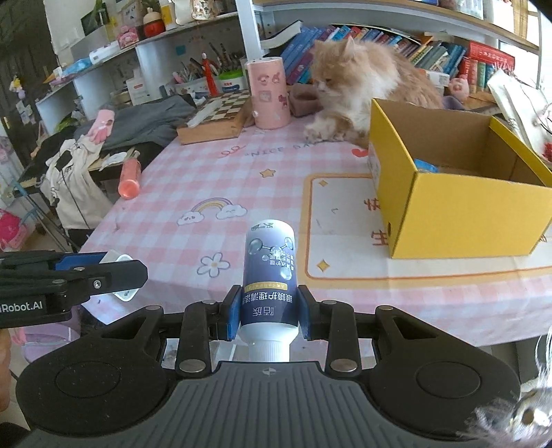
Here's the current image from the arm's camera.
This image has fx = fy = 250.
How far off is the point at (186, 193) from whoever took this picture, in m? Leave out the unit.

0.416

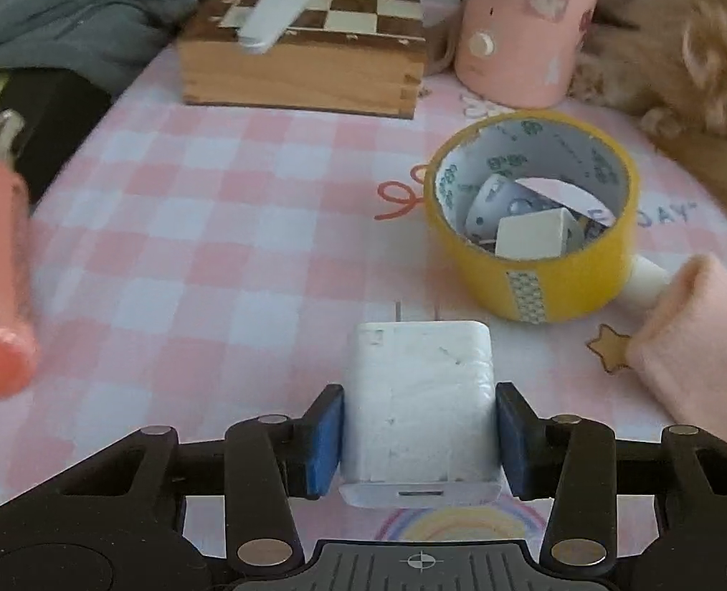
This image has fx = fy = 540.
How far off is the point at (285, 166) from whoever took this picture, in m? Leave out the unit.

0.274

